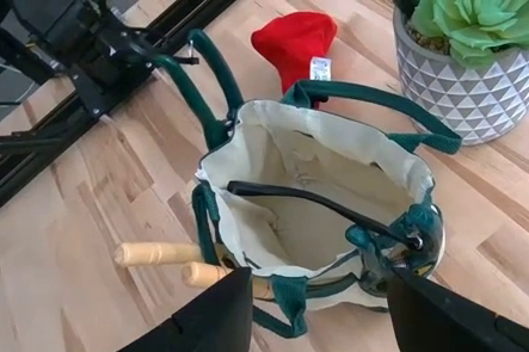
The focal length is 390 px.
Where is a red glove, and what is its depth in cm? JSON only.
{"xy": [295, 39], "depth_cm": 44.6}
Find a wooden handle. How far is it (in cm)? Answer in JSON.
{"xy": [202, 275], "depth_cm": 24.1}
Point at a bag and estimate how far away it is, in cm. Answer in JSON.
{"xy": [305, 233], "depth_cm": 42.1}
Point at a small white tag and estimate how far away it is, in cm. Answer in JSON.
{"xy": [321, 63], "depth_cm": 42.0}
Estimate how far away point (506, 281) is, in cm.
34.2
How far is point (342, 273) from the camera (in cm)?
24.9
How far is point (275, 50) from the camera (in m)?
0.456
